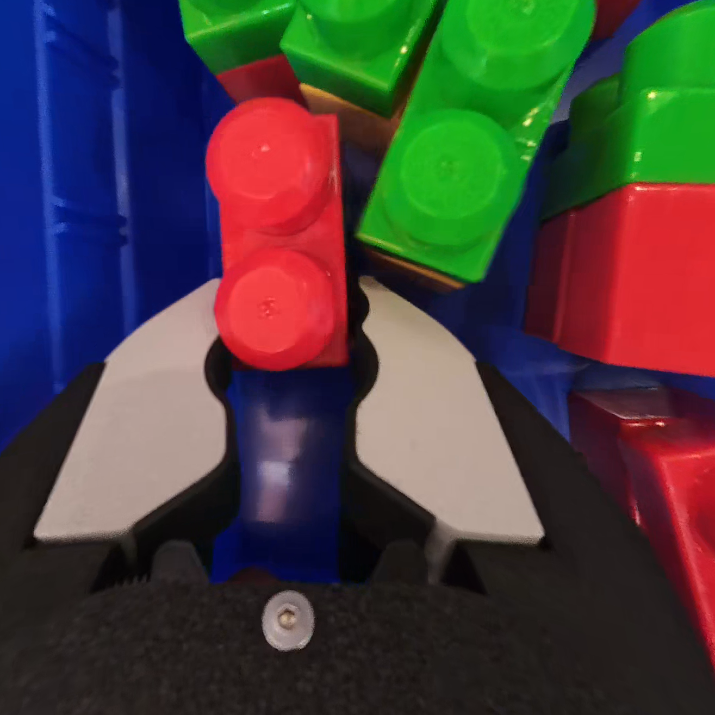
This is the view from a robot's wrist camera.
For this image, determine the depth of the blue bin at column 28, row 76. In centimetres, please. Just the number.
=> 9
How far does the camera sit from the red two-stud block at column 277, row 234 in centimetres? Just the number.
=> 10
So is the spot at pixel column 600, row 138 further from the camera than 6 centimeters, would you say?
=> yes
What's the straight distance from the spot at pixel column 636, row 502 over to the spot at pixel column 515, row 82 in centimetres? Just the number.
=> 10
